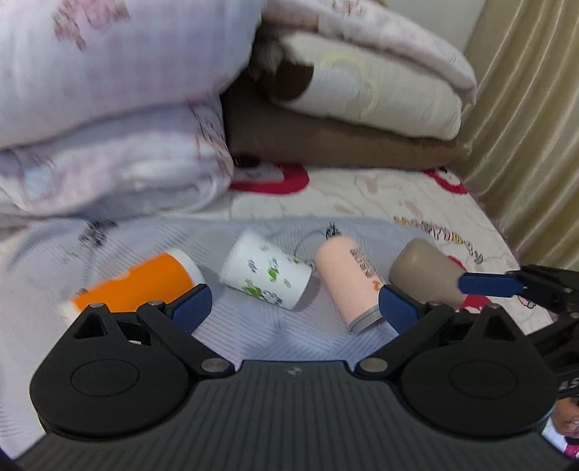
How far into the scene is the pink cup at column 349, row 279, counting from the camera? I need it in inches. Number only.
Answer:
11.3
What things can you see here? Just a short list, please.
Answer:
Pillows, floral bedding, small coloured objects, grey-blue cloth, curtain, black gripper
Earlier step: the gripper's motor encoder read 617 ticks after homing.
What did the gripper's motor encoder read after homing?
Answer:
617 ticks
What's the distance from my viewpoint to the point at column 253, row 337? I need it in inches. Number only.
Answer:
10.4
Judging from the image, how far is the spot at column 477, row 330 from the patterned bedsheet at column 398, row 195? I need it in inches. Number only.
Answer:
21.0
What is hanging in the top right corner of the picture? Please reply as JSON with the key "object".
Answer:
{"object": "curtain"}
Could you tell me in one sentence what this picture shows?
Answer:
A black robot gripper reaches over a bed with flowery bedding and pillows, where several small coloured objects lie on a grey-blue cloth.
